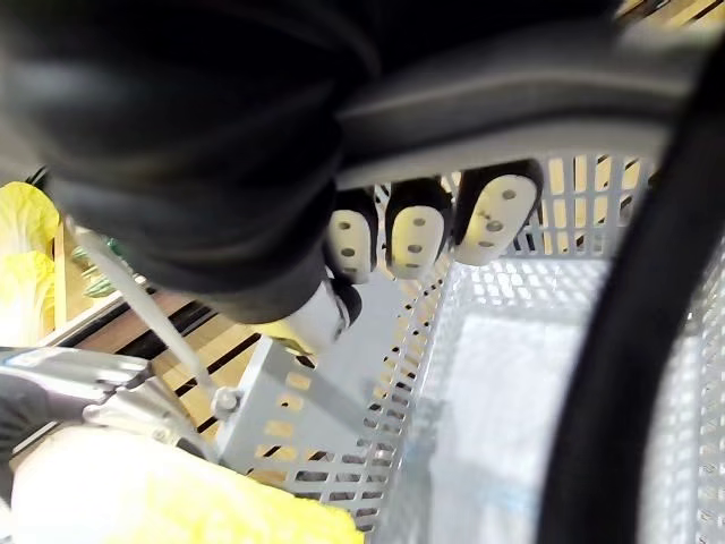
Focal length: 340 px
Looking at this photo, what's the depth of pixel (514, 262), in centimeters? 35.3 centimeters
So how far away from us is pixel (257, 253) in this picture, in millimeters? 68 millimeters
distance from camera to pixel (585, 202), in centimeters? 27.1 centimeters
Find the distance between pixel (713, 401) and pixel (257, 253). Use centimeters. 33.2 centimeters
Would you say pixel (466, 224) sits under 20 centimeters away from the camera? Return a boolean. true
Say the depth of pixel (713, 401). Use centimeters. 23.7 centimeters
